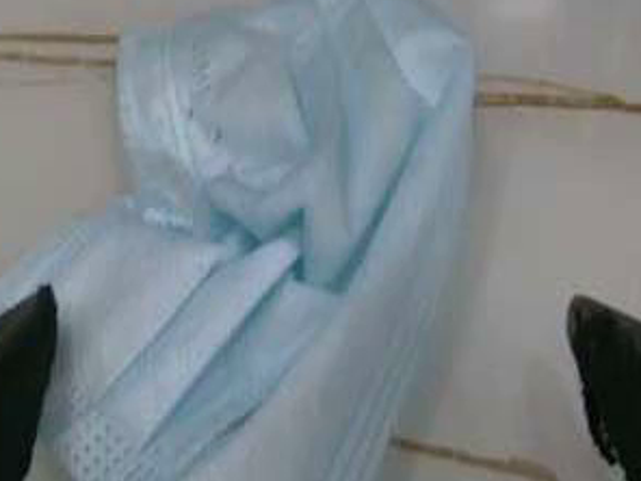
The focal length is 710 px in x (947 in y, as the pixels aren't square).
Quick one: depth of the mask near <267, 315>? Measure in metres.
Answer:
0.135 m.
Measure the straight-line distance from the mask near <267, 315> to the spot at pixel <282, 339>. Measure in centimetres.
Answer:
0.6 cm.
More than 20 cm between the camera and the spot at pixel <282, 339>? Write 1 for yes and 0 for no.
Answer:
0
